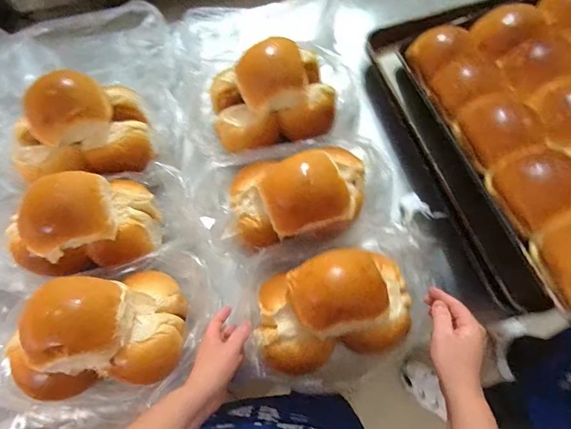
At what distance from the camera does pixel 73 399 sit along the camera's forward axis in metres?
0.541

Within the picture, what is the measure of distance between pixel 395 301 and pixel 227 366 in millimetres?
245

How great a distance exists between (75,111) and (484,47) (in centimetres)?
72.4

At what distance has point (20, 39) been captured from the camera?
776 mm

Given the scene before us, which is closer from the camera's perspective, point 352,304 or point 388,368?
point 352,304

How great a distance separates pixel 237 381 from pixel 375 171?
69.6 centimetres

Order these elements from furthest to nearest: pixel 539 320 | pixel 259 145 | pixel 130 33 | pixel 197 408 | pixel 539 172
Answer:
pixel 539 320 > pixel 130 33 > pixel 259 145 > pixel 539 172 > pixel 197 408

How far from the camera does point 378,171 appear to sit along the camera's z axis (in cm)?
66.9

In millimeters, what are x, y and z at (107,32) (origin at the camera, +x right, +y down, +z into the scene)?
(-395, -404, 814)

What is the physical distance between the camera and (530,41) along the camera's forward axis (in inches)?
25.74

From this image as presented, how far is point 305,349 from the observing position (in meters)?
0.506

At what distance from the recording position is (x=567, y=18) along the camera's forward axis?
0.649 metres

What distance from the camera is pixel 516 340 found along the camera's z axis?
121.3 cm

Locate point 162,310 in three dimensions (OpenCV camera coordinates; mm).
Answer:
(-178, 139, 533)

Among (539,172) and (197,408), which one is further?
(539,172)

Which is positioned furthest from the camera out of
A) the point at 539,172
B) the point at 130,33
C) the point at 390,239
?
the point at 130,33

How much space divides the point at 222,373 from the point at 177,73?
0.633 meters

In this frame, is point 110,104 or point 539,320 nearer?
point 110,104

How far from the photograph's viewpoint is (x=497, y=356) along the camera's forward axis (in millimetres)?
1253

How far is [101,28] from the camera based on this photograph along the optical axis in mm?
810

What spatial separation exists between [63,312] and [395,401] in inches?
45.06

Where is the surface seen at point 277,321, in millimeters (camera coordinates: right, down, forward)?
(-12, 150, 516)

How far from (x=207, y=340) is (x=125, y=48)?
660 mm
